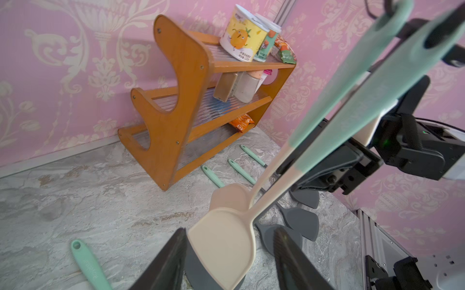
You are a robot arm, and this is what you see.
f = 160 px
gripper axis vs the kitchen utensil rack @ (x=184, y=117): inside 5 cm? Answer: no
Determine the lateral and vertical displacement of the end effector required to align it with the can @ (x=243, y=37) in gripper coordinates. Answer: 2.2 cm right and 11.3 cm up
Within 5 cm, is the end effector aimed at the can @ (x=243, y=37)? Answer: no
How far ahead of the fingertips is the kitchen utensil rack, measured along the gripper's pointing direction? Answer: about 18.3 cm
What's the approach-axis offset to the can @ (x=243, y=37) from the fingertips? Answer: about 27.3 cm
